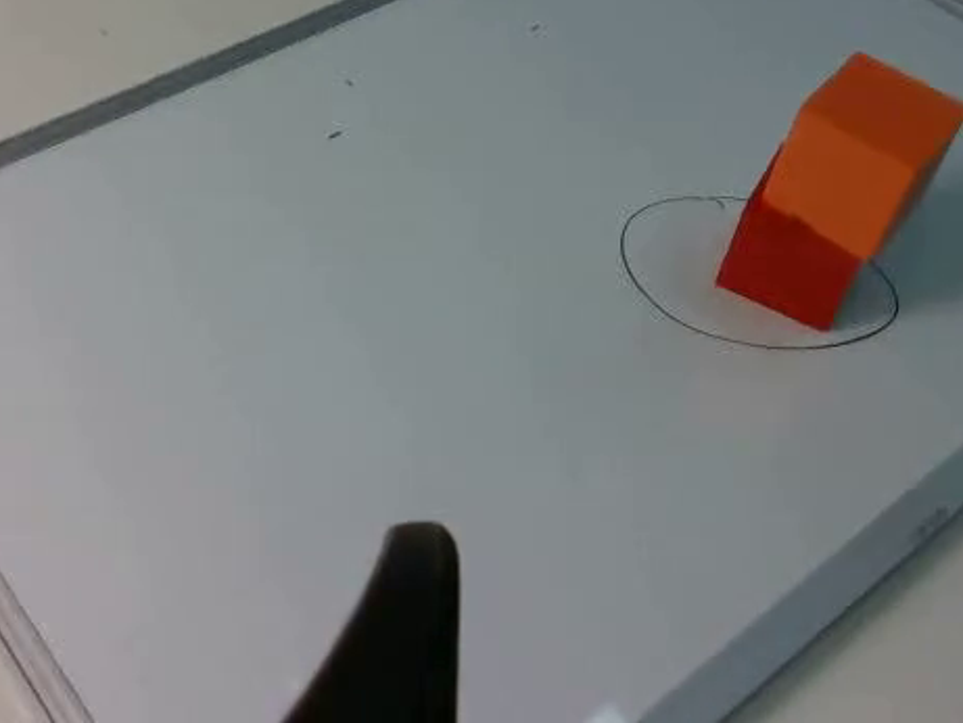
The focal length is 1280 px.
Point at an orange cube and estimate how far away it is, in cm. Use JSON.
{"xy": [872, 136], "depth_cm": 47.7}
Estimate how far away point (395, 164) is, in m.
0.60
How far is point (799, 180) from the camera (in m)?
0.50
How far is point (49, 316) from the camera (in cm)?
52.5
